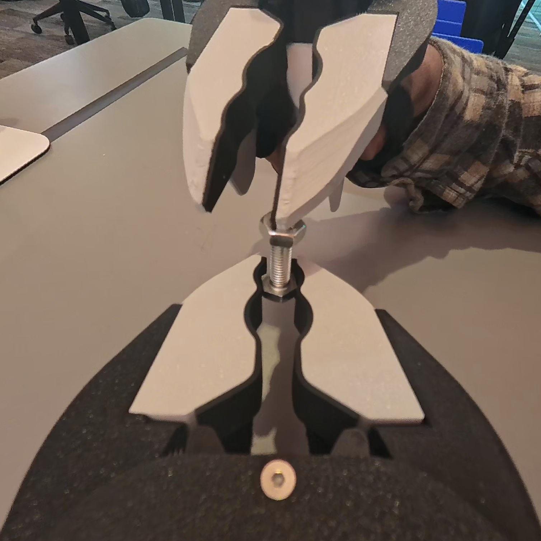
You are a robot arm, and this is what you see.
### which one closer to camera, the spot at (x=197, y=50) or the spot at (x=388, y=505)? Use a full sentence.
Measured from the camera, the closer of the spot at (x=197, y=50) and the spot at (x=388, y=505) is the spot at (x=388, y=505).

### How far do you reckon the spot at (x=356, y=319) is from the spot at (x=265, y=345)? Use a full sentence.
The distance of the spot at (x=356, y=319) from the spot at (x=265, y=345) is about 5.0 in.

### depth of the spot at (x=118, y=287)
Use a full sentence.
The spot at (x=118, y=287) appears at a camera distance of 9.2 in.

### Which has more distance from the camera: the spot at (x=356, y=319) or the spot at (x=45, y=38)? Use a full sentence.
Comparing the spot at (x=45, y=38) with the spot at (x=356, y=319), the object at greater depth is the spot at (x=45, y=38).

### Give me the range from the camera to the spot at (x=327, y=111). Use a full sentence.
In camera coordinates, the spot at (x=327, y=111) has a depth of 3.7 in.

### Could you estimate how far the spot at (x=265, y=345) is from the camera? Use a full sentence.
The range from the camera to the spot at (x=265, y=345) is 8.1 in.

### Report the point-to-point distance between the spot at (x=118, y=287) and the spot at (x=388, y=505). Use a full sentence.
The vector from the spot at (x=118, y=287) to the spot at (x=388, y=505) has a length of 9.3 in.

